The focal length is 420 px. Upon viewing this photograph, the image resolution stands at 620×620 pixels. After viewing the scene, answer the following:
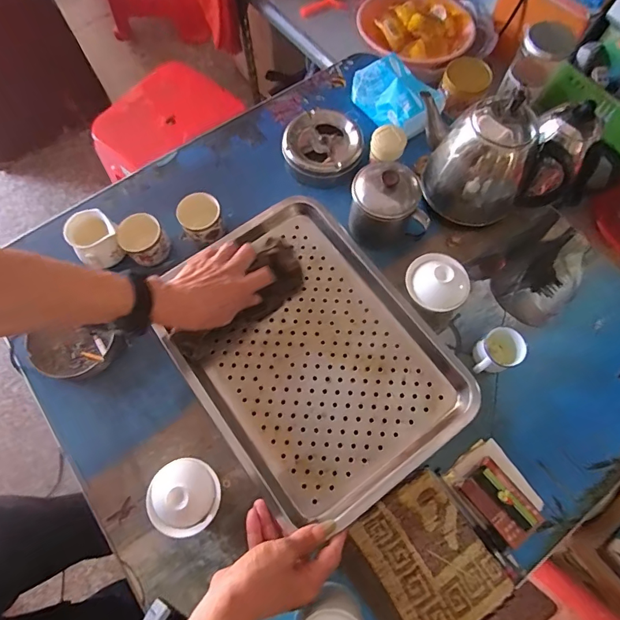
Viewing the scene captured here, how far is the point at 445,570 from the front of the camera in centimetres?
47.4

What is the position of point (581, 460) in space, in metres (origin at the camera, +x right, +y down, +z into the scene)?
(0.337, 0.188, 0.520)

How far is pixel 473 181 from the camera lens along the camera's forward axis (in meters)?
0.584

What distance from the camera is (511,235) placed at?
2.050 ft

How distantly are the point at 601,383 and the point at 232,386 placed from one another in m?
0.480

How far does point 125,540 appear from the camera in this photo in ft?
1.643

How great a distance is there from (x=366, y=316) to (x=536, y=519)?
305mm

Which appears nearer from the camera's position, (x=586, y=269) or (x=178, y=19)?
(x=586, y=269)

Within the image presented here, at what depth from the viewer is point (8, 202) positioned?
1.530m

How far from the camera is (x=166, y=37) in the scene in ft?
5.590

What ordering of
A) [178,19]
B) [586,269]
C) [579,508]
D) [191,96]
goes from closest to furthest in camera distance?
1. [579,508]
2. [586,269]
3. [191,96]
4. [178,19]

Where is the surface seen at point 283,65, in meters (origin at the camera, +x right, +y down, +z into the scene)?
(-0.081, -0.742, 1.266)

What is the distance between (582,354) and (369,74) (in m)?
0.524

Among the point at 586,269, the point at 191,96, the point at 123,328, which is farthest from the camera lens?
the point at 191,96

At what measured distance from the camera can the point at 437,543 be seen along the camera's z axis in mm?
483

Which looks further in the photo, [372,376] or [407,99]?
[407,99]

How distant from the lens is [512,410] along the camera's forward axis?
531mm

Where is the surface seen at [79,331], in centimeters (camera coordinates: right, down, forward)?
(-32.3, 2.9, 58.4)

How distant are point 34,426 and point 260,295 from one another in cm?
106.1

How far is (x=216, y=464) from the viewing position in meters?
0.524

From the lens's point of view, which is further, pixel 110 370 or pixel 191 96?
pixel 191 96

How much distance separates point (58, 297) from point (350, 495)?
1.219 feet

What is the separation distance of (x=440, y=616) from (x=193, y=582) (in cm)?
28.1
